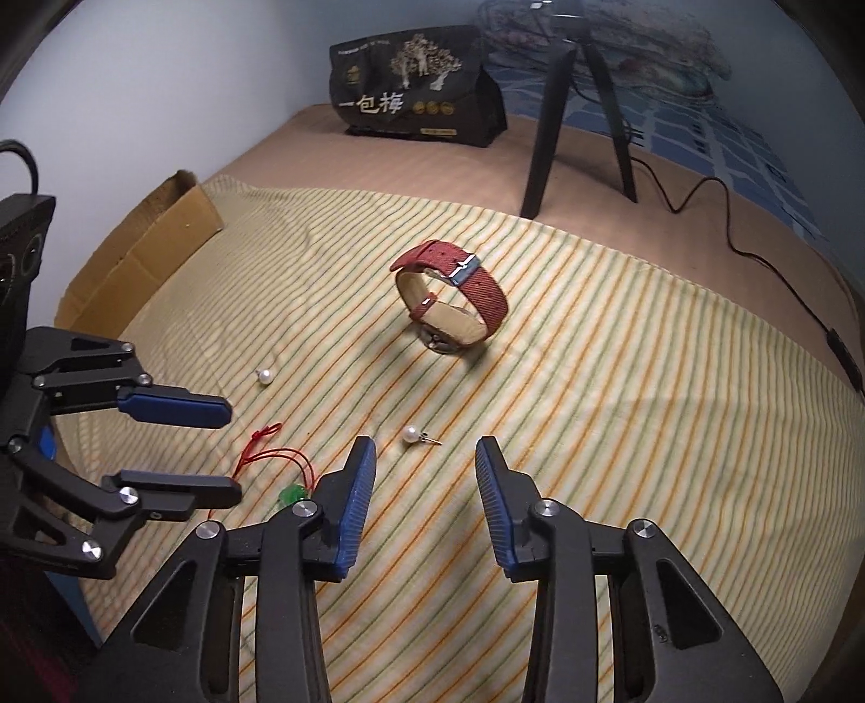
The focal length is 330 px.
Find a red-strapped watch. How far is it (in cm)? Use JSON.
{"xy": [448, 328], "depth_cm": 17.6}
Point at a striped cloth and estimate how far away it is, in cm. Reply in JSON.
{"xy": [641, 396], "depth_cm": 14.2}
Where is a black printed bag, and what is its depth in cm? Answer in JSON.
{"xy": [419, 84], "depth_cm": 28.3}
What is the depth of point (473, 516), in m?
0.13
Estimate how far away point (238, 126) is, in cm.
42.7
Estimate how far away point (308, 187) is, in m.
0.31
